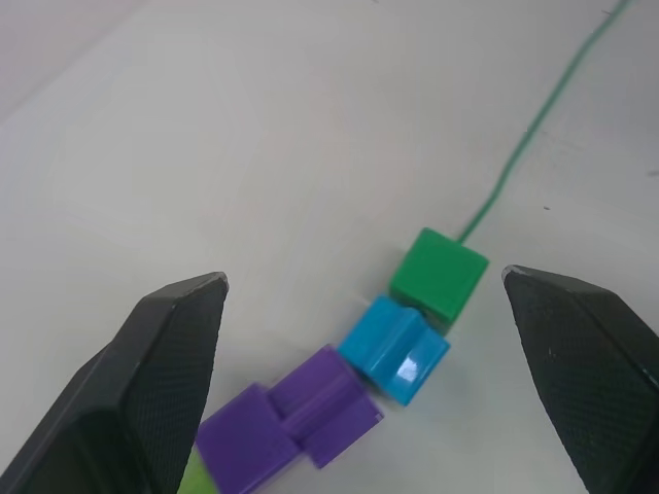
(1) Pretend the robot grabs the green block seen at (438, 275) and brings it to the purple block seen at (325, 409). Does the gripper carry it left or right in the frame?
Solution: left
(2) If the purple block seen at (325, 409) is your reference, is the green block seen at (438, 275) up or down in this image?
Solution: up
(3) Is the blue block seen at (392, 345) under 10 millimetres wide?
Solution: no
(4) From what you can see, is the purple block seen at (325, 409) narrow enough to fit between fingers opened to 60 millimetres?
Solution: yes
